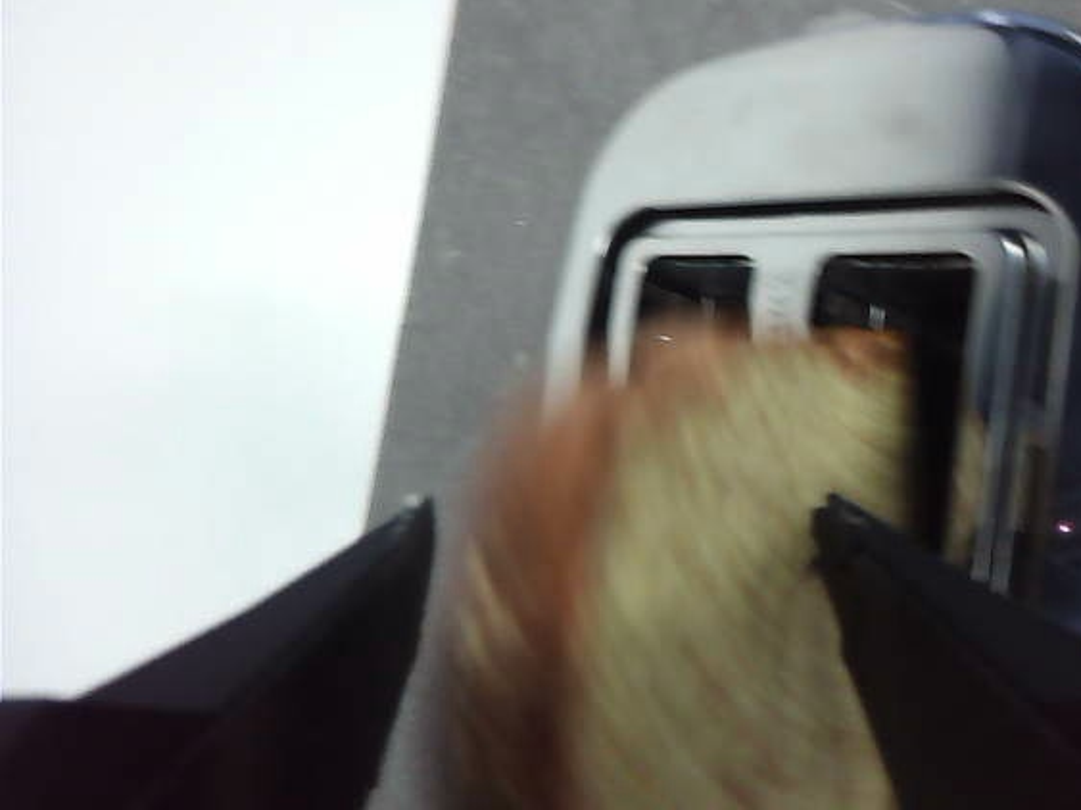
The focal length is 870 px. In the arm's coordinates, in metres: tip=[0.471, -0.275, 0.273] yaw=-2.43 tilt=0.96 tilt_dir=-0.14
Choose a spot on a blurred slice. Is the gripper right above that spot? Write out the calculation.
Blurred slice: pixel (672, 582)
Going straight down, the gripper lands at: (772, 542)
Gap right in the picture ≈ -0.014 m
Gap up in the picture ≈ -0.007 m
Picture right, in the arm's axes = (cos(yaw), sin(yaw)) = (cos(-2.43), sin(-2.43)) = (-0.757, -0.653)
Picture up, in the arm's axes = (-sin(yaw), cos(yaw)) = (0.653, -0.757)
Move = gap right × picture right + gap up × picture up = -0.014 × (-0.757, -0.653) + (-0.007) × (0.653, -0.757) = (0.006, 0.014) m
Goal = tip + move = (0.471, -0.275) + (0.006, 0.014) = (0.477, -0.261) m
Distance to move = √(0.006² + 0.014²) = 0.015 m
Lined up (within 0.02 m)? 0.015 < 0.02, so yes
